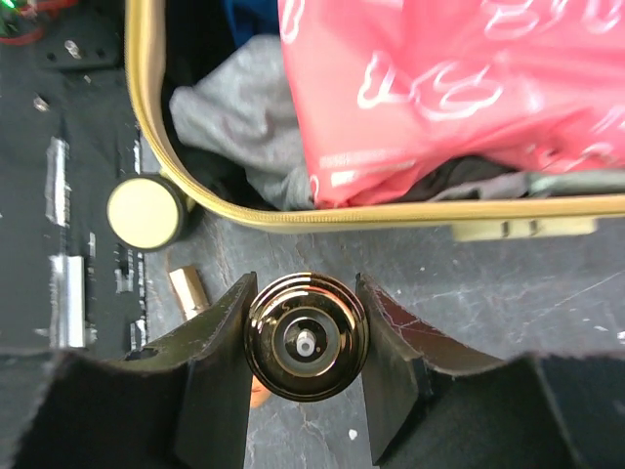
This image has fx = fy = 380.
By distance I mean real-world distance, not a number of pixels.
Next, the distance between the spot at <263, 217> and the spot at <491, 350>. 8.5 in
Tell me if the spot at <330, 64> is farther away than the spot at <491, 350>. no
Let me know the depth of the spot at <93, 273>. 11.7 in
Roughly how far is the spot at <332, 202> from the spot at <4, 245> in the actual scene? 10.7 in
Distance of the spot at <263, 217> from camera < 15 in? yes
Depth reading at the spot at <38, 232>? 11.8 in
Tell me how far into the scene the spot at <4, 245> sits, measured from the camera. 11.7 in
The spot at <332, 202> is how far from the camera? 7.7 in
